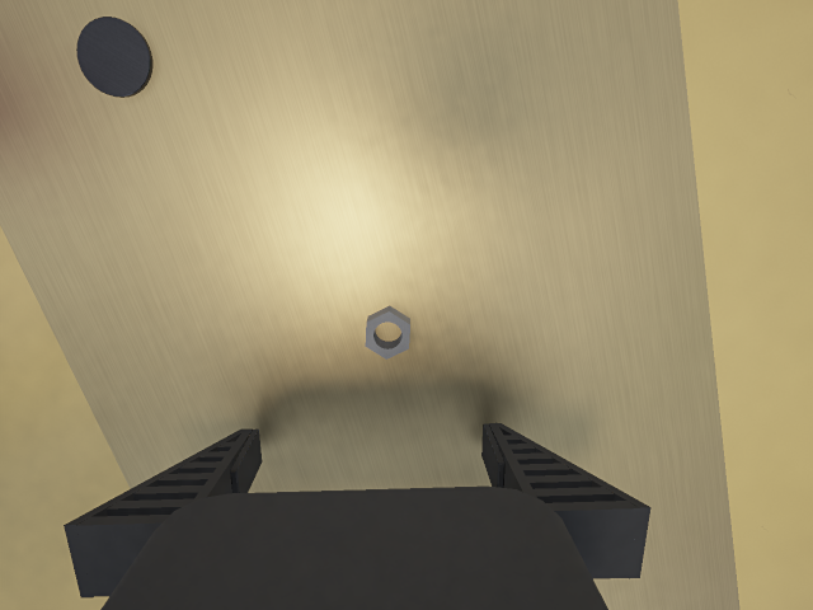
What advance is still needed to bring the fingertips level with the coin? (in cm) Tell me briefly.
The coin: 0.6 centimetres.
Which is closer to the hand's fingertips, the surface at (405, 57) or the surface at (391, 380)? Answer in a sentence.
The surface at (391, 380) — that one's closer.
How far must the end effector travel sideways and vertically to aim directly at the nut? (in cm) Tell me briefly.
Approximately 0.5 centimetres right and 4.1 centimetres up.
How far is the surface at (313, 348) from my fingertips? (in cm) Tell me briefly.
Something like 4.4 centimetres.
how far should the hand go to the side and up or down to be in front of the coin
(in cm) Tell me briefly.
Approximately 8.1 centimetres left and 13.8 centimetres up.
